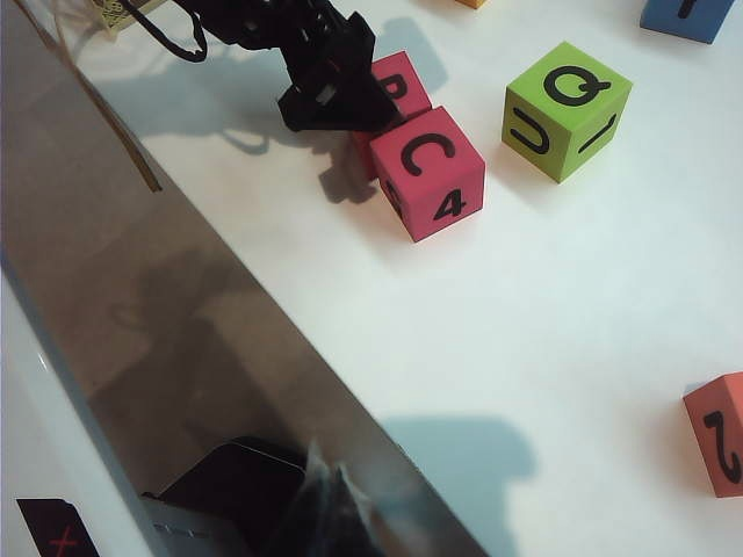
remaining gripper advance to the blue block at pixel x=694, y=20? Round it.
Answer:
34 cm
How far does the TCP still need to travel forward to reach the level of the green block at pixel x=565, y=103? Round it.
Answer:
25 cm
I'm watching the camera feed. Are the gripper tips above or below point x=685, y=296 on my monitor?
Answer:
below
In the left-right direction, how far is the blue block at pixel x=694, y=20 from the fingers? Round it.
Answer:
right: 22 cm
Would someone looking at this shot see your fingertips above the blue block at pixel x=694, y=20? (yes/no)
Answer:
no
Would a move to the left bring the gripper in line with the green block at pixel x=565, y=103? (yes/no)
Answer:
no
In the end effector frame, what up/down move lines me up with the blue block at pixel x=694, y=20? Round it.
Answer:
up: 4 cm
